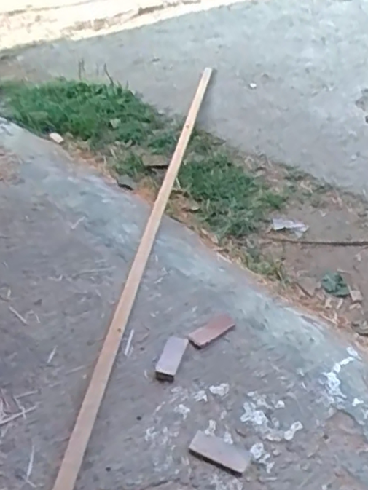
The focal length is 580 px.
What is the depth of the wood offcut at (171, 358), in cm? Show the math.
Edge pixels: (179, 337), (161, 379)
Real span ~ 6.7 cm
Span in pixels = sqrt((179 - 161)**2 + (379 - 337)**2) = 46 px
Depth = focal length * real span / span in pixels = 580 * 6.7 / 46 = 84.5 cm
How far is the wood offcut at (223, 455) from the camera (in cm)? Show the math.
Edge pixels: (192, 439), (249, 464)
Real span ~ 8.0 cm
Span in pixels = sqrt((249 - 192)**2 + (464 - 439)**2) = 62 px
Depth = focal length * real span / span in pixels = 580 * 8.0 / 62 = 74.8 cm
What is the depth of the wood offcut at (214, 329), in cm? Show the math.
Edge pixels: (191, 343), (231, 317)
Real span ~ 7.2 cm
Span in pixels = sqrt((231 - 191)**2 + (343 - 317)**2) = 48 px
Depth = focal length * real span / span in pixels = 580 * 7.2 / 48 = 87.0 cm
